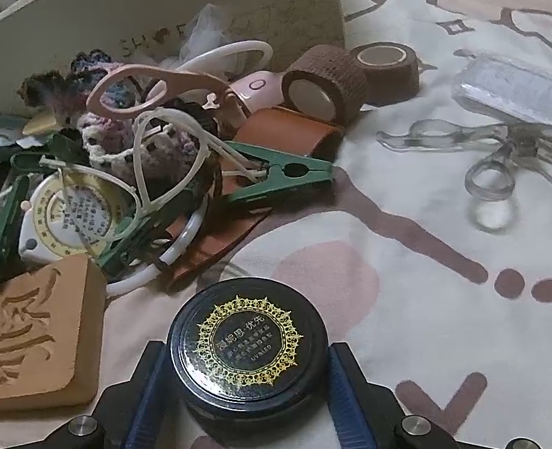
Seen from the camera, point column 532, row 238 lies at a depth of 5.3 inches.
As far as I can tell, the round black tin at column 249, row 342 is 4.2 inches from the camera.
Measured from the camera, point column 549, row 153 is 6.2 inches away.
Of the pair point column 327, row 366 and point column 236, row 234, the one farther out is point column 236, row 234.
The distance between the lens and point column 401, row 15 is 11.8 inches.
